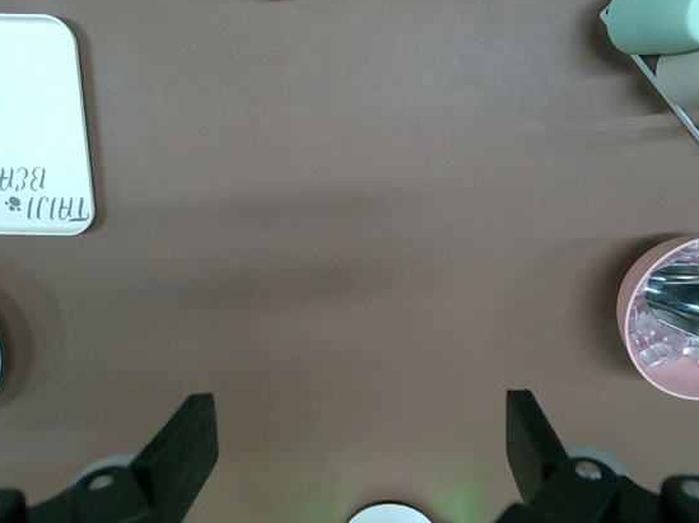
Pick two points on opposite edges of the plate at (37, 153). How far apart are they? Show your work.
Physical size ≈ 26.6 cm
Opposite edges: (39, 15), (39, 233)
Apparent size = 233 - 15 = 218 px
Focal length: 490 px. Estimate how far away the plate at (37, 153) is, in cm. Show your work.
Distance = focal length · physical size / apparent size = 490 · 26.6 / 218 = 59.8 cm
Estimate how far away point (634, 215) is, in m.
0.615
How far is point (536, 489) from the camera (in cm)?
11.3
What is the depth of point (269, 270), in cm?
63.9
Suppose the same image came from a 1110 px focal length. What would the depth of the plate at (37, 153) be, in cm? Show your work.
Distance = focal length · physical size / apparent size = 1110 · 26.6 / 218 = 135.4 cm
